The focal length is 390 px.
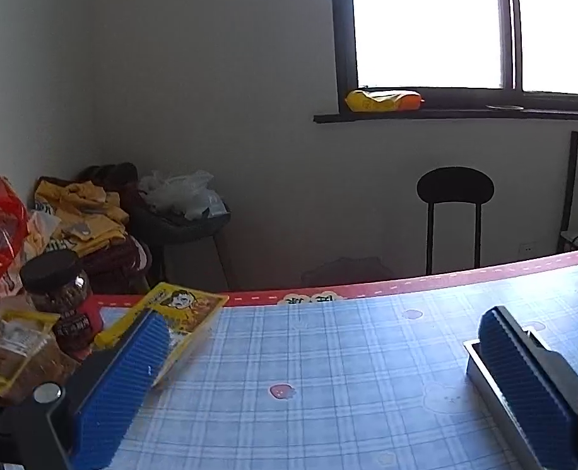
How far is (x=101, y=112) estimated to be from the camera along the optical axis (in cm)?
119.6

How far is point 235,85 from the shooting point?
3.865ft

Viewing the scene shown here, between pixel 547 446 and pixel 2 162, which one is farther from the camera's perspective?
pixel 2 162

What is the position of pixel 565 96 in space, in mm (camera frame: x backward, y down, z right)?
(-1271, -575, 1168)

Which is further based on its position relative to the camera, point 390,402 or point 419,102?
point 419,102

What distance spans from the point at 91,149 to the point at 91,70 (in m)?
0.279

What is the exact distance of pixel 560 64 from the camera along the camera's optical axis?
4.073 ft

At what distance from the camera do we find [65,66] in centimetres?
98.0

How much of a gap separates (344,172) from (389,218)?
0.751 ft

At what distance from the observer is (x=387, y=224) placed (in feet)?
4.387

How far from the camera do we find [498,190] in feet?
4.260

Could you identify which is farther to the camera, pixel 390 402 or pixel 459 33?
pixel 459 33

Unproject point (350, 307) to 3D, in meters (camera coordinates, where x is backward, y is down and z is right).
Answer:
(-0.569, 0.109, 0.090)

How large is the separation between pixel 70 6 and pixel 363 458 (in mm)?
1363

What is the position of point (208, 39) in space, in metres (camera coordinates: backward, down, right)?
(-1.126, -0.622, -0.272)

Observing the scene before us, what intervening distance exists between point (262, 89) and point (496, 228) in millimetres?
1011

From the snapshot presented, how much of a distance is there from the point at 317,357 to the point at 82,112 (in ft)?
3.601

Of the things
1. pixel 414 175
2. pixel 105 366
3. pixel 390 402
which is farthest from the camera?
pixel 414 175

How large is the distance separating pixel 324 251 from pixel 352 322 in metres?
0.845

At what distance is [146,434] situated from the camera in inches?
14.30

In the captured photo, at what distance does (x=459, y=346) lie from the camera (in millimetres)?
452

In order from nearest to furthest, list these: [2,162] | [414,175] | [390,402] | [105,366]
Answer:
[105,366] → [390,402] → [2,162] → [414,175]

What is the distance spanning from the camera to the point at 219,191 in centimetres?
129.4
